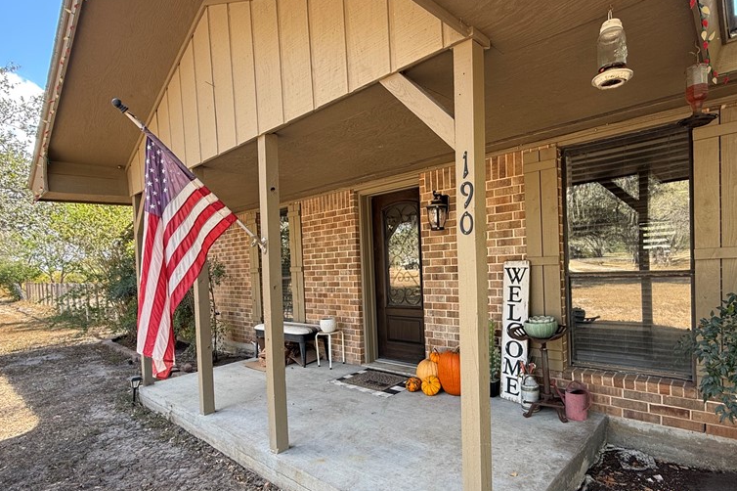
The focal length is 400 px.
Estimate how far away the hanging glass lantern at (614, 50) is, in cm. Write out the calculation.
Opposite edges: (611, 9), (601, 90)
True size ≈ 32.8 cm
Size in the image = sqrt((611 - 601)^2 + (90 - 9)^2) = 82 px
Distance from the camera = focal length * true size / size in the image = 400 * 32.8 / 82 = 160.0 cm
